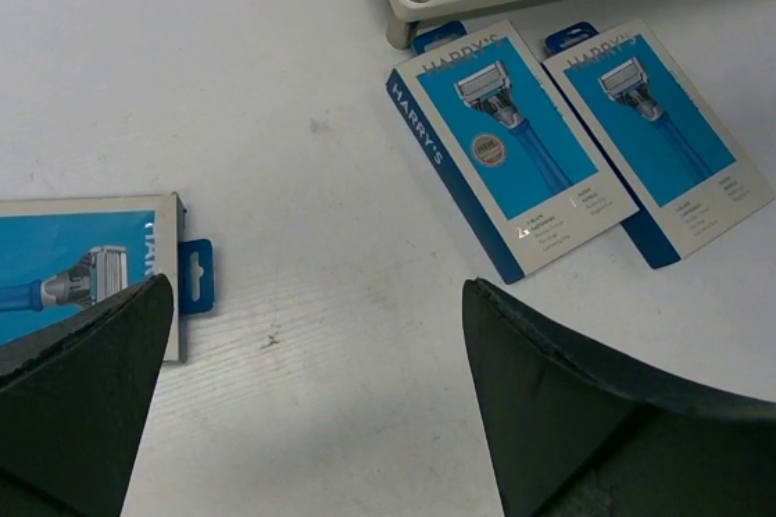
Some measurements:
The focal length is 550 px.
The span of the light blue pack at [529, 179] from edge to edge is 11.6 cm.
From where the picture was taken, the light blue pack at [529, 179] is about 40.9 cm away.
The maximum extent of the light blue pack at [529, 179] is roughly 18.5 cm.
